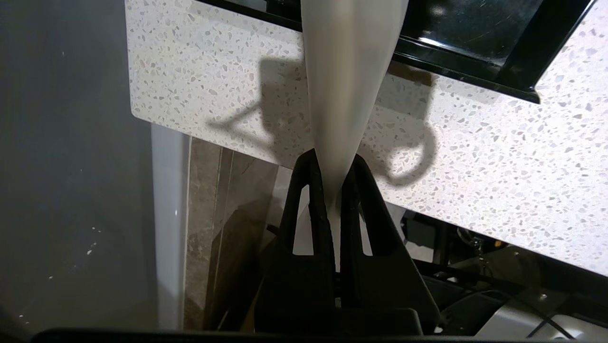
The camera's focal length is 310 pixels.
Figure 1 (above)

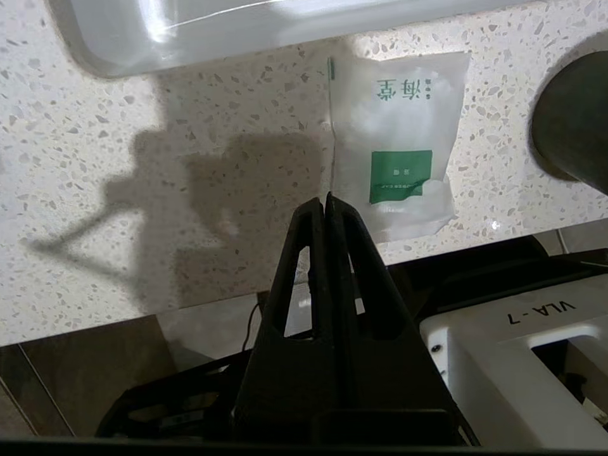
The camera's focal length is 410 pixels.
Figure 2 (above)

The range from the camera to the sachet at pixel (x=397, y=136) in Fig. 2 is 19.4 cm.
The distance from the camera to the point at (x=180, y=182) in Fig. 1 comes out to 63.2 cm.
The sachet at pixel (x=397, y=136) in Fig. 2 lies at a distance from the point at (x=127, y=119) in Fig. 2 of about 12.6 cm.
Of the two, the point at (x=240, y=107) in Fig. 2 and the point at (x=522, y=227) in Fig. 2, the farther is the point at (x=522, y=227) in Fig. 2.
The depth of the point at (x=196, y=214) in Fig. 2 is 21.4 cm.
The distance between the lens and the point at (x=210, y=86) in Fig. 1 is 24.3 cm.
